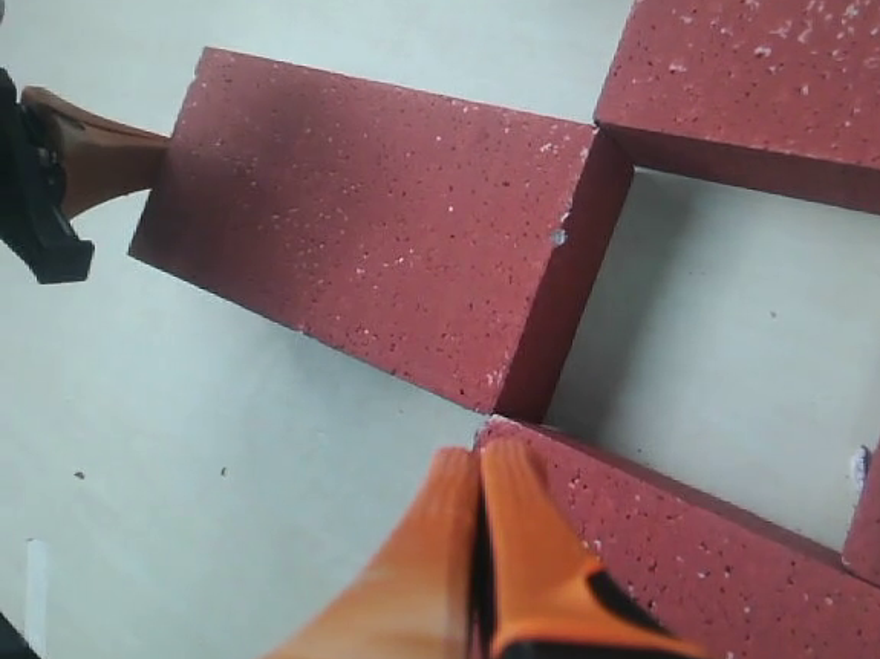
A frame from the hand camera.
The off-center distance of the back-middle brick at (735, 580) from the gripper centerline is 7.8 centimeters right.
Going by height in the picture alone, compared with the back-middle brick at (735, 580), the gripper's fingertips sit higher.
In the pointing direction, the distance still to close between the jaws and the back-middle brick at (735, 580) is 8.6 centimeters.
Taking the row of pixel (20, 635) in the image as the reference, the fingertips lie above it.
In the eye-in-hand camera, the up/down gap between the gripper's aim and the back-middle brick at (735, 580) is 9.0 centimeters down.
